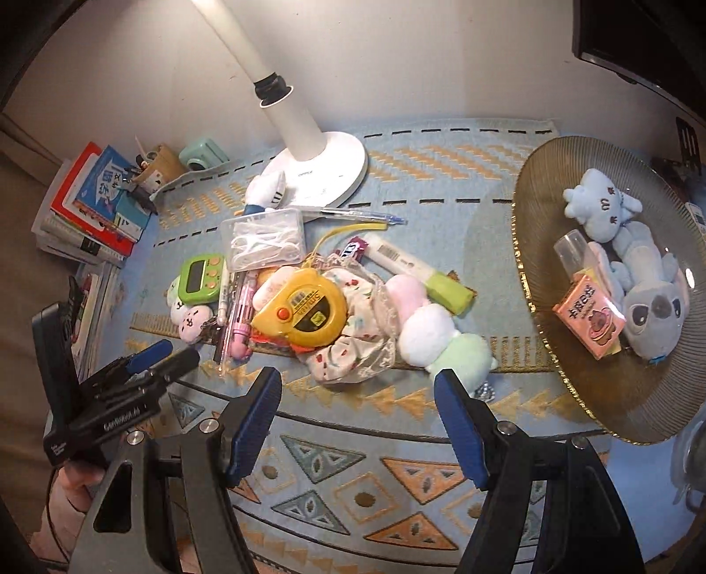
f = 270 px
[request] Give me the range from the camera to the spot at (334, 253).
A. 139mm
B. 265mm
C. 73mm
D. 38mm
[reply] B
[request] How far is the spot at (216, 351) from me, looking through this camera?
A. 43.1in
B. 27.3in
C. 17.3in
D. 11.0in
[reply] D
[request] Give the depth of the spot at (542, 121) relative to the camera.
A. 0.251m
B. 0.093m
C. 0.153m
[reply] A
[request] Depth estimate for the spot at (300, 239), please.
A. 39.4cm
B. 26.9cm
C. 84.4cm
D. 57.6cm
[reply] B
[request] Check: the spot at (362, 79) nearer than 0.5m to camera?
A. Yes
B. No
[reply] A
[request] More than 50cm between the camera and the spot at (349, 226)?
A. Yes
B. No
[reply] B
